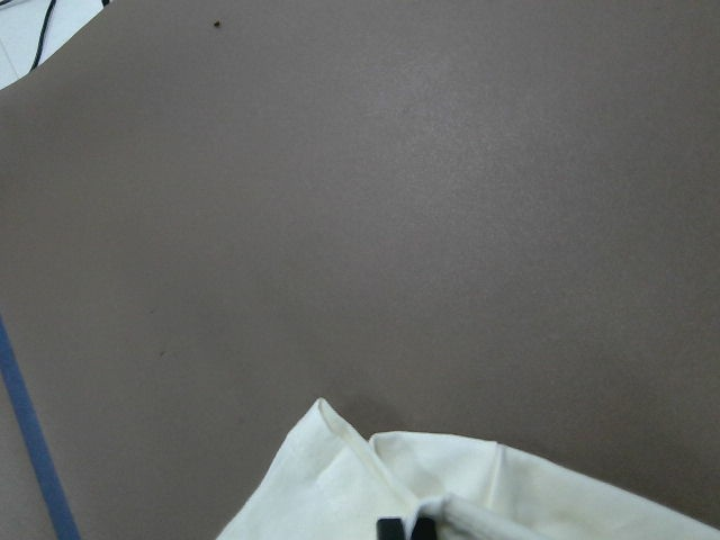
Question: Give the depth of the spot at 431,479 relative to the camera.
Answer: 18.1cm.

Question: From where this photo was taken, how far away is the spot at 7,218?
Answer: 29.0cm.

Question: checking depth order, the spot at 555,358 or the spot at 75,207 nearer the camera?
Answer: The spot at 555,358.

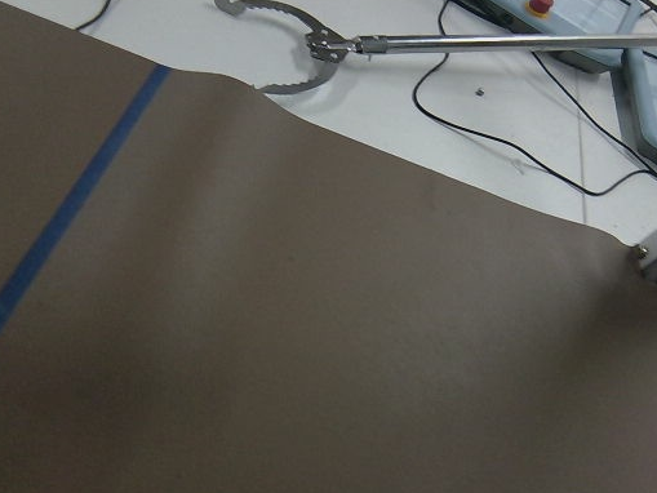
Question: Give the depth of the spot at 4,307 relative to the camera.
Answer: 28.9cm.

Question: From where this photo was taken, how far away is the spot at 187,270?
Answer: 32.8cm.

Question: checking depth order, the spot at 451,480 or the spot at 430,41 nearer the camera?
Answer: The spot at 451,480.

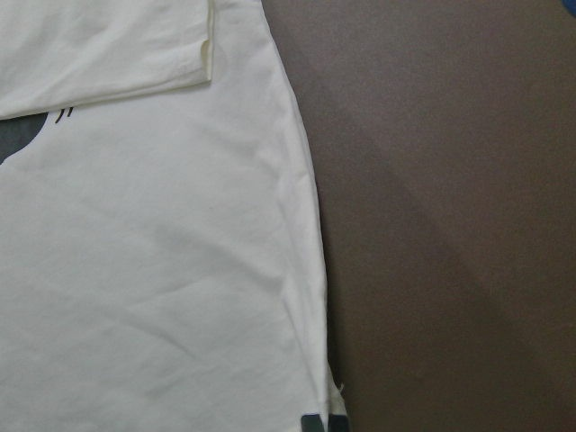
Question: Give the depth of the spot at 410,338 relative to the camera.
Answer: 21.1cm.

Question: From where this photo was taken, how far away is the spot at 33,33?
Answer: 31.8cm.

